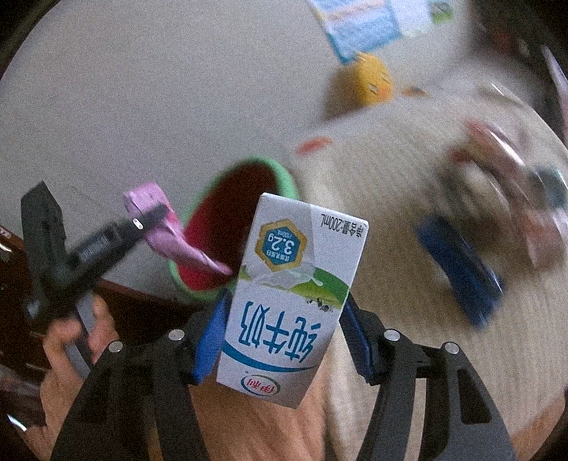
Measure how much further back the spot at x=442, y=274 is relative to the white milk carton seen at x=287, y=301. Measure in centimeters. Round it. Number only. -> 8
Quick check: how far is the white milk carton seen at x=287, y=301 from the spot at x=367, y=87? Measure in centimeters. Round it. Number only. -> 70
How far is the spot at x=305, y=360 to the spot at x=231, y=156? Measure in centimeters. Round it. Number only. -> 57
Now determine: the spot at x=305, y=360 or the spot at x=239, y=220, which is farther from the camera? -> spot at x=239, y=220
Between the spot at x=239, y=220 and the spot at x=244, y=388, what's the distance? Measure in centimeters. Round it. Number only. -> 39
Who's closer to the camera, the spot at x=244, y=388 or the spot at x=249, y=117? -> spot at x=244, y=388
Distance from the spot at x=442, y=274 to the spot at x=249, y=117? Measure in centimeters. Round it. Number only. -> 55
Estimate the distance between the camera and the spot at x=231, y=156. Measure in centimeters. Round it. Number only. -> 56
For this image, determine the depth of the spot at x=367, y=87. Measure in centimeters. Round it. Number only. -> 52
